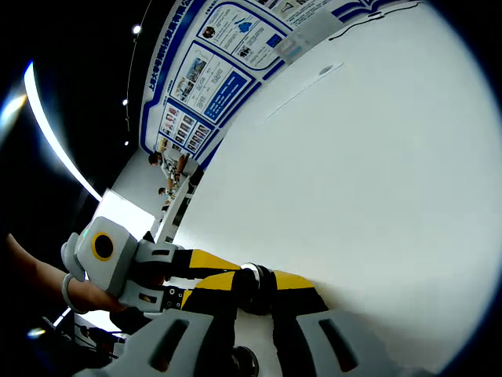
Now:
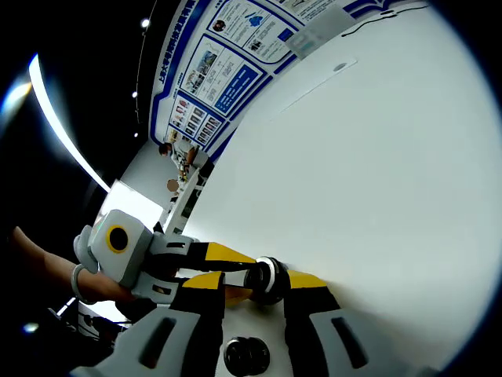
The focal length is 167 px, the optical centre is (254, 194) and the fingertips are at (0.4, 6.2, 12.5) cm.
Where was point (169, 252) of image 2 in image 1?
[154, 260]
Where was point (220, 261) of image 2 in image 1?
[203, 268]
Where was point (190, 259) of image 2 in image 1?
[174, 267]
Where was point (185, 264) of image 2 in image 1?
[170, 272]
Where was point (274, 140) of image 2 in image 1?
[261, 147]
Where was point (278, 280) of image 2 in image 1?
[262, 285]
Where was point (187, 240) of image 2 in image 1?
[172, 248]
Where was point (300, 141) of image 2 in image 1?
[286, 146]
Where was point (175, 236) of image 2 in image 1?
[161, 244]
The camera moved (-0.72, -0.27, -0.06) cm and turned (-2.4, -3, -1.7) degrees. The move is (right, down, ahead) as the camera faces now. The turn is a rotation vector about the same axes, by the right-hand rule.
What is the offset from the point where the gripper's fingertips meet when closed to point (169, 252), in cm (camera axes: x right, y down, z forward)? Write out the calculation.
In image 1: (154, 260)
Lens distortion: too large to triangulate
Depth ≈ 14.6 cm
Right of the camera ≈ -8.6 cm
Down from the camera ≈ 5.9 cm
Offset = (right, down, depth) - fingertips = (-8.6, 5.9, 14.6) - (0.4, 6.2, 12.5) = (-9.0, -0.3, 2.1) cm
Would closing now pinch that exact spot? no
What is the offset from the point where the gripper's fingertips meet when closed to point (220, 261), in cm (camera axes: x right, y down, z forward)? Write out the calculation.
In image 1: (203, 268)
Lens distortion: small
Without the rotation = (203, 268) rotated by (2.4, 3, 1.7) degrees = (211, 257)
Disparity in x = 211 - 220 = -9 px, too small to triangulate
Depth ≈ 13.4 cm
Right of the camera ≈ -3.0 cm
Down from the camera ≈ 5.8 cm
Offset = (right, down, depth) - fingertips = (-3.0, 5.8, 13.4) - (0.4, 6.2, 12.5) = (-3.4, -0.4, 0.9) cm
Would closing now pinch that exact spot? maybe
